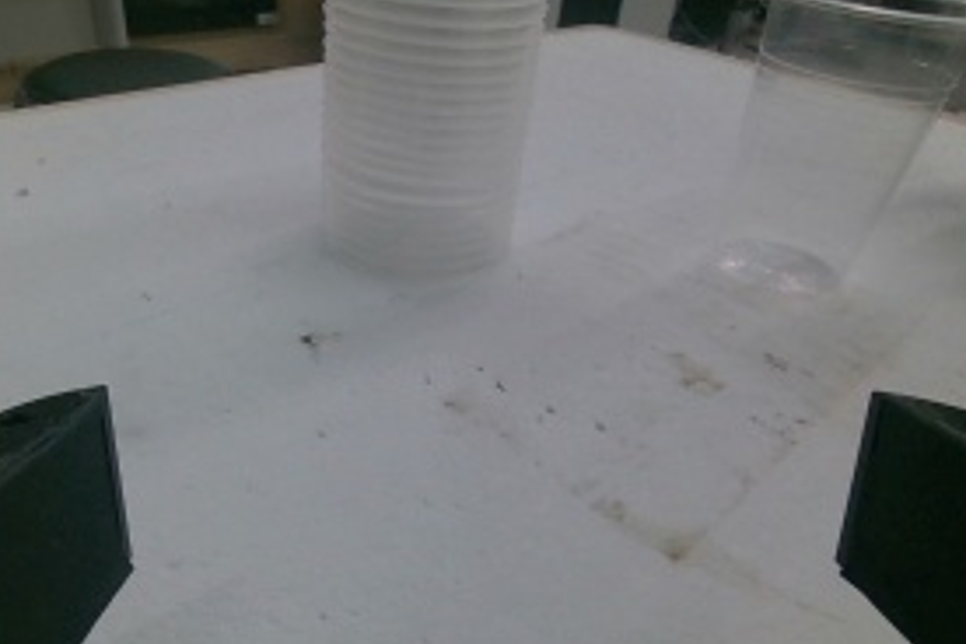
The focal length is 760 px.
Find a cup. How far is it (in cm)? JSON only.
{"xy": [432, 50], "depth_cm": 22.0}
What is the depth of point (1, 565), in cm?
6.8
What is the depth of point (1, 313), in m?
0.23
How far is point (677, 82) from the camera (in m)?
0.52
